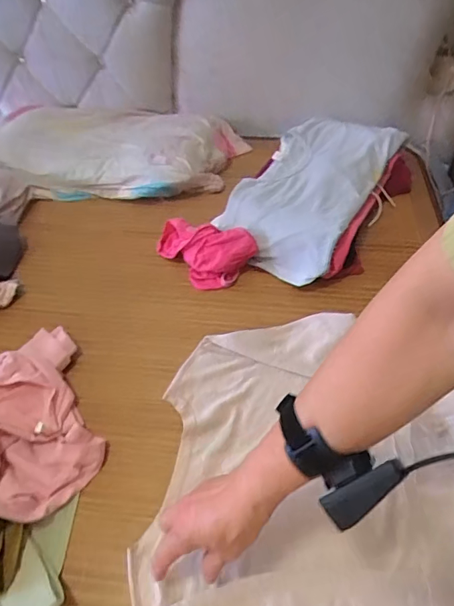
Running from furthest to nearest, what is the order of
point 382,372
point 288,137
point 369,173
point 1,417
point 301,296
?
point 288,137 → point 369,173 → point 301,296 → point 1,417 → point 382,372

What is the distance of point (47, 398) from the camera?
599 millimetres

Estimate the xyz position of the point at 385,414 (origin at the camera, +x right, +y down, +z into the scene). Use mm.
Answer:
(113, 80, 313)

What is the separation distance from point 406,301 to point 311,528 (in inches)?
12.71

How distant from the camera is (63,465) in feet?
1.775

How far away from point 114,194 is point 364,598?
83.1cm

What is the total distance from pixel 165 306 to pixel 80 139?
0.499 metres

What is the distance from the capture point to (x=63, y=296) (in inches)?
30.04

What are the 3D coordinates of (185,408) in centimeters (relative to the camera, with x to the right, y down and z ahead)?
(-5.8, 14.6, 60.6)

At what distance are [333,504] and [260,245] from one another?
49.5 centimetres

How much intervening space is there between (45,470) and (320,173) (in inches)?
27.12

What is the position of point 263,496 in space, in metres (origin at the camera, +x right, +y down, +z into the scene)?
(0.031, 0.163, 0.369)

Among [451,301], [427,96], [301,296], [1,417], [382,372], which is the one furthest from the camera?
[427,96]

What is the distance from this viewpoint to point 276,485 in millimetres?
365

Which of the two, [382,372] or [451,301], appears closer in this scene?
[451,301]

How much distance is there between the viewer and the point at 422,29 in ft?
3.332

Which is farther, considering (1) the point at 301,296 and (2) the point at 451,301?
(1) the point at 301,296

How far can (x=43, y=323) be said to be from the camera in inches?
28.53

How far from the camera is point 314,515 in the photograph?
49.9 cm

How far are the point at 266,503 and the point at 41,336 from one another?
0.451 meters

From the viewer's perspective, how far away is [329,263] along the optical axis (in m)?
0.735

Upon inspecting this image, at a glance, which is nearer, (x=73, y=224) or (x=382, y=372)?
(x=382, y=372)

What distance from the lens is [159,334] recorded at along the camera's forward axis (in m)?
0.703
